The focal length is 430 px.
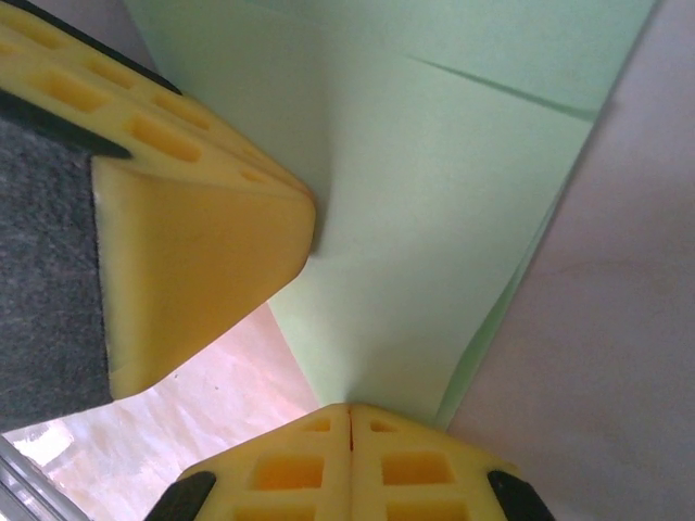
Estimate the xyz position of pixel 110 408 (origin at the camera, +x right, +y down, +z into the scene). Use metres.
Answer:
(-0.085, 0.052, 0.152)

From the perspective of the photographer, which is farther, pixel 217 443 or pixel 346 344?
pixel 217 443

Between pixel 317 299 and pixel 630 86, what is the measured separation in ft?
0.20

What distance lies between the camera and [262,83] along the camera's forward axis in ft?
0.26

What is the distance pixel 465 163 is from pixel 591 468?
2.14 inches

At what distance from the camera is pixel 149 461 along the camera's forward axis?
14.9 centimetres

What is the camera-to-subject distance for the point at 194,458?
13.3 centimetres

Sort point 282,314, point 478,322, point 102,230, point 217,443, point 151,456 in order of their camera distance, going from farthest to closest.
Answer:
point 151,456
point 217,443
point 282,314
point 478,322
point 102,230

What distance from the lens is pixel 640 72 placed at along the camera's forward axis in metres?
0.05

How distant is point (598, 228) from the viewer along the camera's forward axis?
2.31 inches

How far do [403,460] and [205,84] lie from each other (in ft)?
0.26

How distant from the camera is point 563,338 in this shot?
6.6cm

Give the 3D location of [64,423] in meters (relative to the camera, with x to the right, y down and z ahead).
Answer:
(-0.119, 0.067, 0.178)

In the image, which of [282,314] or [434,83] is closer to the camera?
[434,83]

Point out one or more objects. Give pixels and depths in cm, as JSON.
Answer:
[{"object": "folded paper", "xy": [433, 216], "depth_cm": 7.0}]

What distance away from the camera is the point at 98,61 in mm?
72

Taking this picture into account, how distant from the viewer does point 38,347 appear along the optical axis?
0.172 ft

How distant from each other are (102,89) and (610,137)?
0.07 meters
